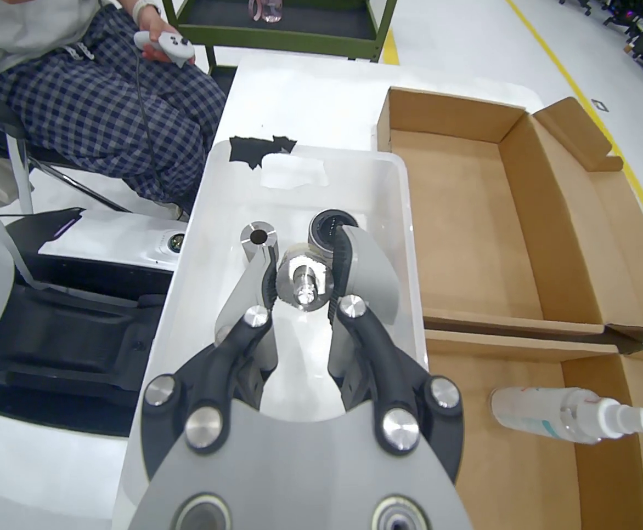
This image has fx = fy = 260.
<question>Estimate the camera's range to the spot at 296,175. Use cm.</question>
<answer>28.7</answer>
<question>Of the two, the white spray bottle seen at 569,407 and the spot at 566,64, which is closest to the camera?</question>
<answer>white spray bottle seen at 569,407</answer>
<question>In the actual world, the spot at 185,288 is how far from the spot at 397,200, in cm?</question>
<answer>20.6</answer>
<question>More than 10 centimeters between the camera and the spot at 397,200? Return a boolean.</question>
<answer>true</answer>
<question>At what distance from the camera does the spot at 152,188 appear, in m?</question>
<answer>0.559</answer>
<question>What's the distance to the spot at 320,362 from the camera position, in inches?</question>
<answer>11.0</answer>
